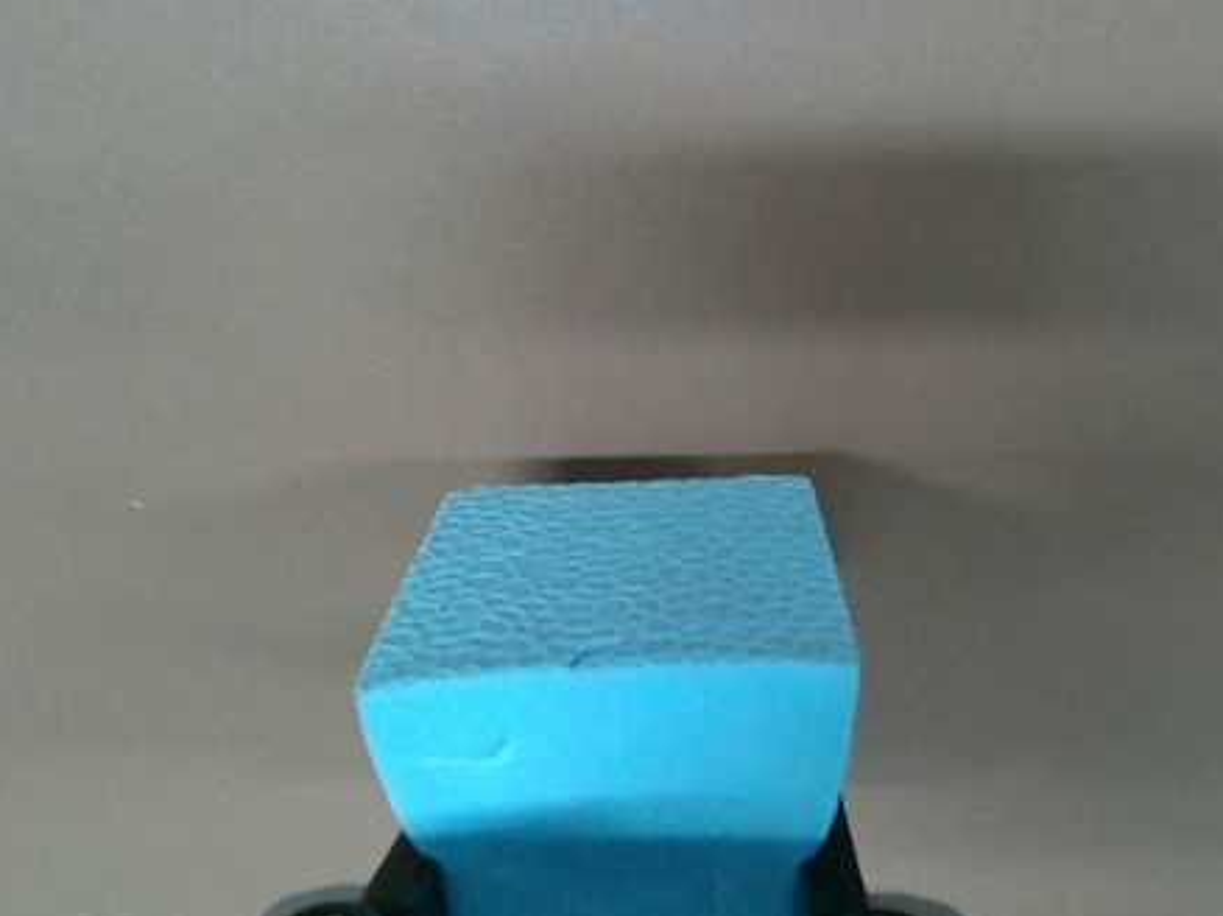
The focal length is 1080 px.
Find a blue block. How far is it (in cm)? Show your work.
Location: (607, 688)
Endpoints: (383, 788), (844, 771)
Span in pixels = √((844 − 383)² + (788 − 771)²) = 461 px
True span ≈ 5.6 cm
Depth = focal length × true span ÷ span in pixels = 1080 × 5.6 ÷ 461 = 13.1 cm
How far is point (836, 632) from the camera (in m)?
0.132
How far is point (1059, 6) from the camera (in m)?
0.172
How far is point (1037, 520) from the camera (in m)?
0.206
